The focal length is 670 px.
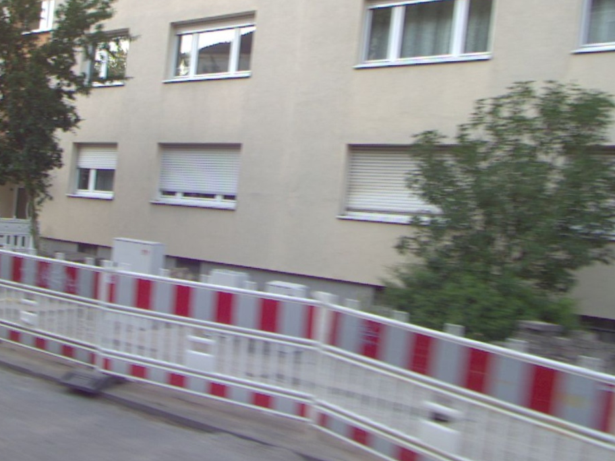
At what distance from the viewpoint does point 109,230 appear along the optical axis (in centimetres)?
1610

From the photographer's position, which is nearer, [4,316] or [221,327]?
[221,327]

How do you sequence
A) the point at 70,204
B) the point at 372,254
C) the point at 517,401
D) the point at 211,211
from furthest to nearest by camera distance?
the point at 70,204
the point at 211,211
the point at 372,254
the point at 517,401

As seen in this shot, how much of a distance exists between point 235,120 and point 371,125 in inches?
126

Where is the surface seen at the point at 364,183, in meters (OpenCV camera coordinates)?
(1.05, -0.86, 13.00)

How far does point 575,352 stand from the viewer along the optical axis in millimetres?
7459

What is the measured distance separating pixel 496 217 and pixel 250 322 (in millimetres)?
4431

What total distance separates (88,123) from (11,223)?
3.32m

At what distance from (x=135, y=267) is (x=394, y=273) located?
391 centimetres

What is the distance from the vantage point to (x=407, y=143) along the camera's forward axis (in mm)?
12393

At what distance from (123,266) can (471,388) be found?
707 cm

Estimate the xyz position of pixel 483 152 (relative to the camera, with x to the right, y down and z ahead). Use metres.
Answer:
(2.47, -1.06, 9.98)

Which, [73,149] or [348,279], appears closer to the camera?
[348,279]

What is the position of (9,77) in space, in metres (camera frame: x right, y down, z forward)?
(-6.15, -3.05, 13.17)

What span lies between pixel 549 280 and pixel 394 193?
430 cm

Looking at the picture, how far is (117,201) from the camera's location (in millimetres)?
16041

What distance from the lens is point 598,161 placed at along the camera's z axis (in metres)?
11.0

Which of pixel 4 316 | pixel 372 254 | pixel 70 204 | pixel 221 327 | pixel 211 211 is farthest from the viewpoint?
pixel 70 204

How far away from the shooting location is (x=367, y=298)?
1164 cm

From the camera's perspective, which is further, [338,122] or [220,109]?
[220,109]

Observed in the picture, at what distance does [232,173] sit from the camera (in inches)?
572

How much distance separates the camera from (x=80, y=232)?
656 inches

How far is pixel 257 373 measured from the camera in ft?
24.2
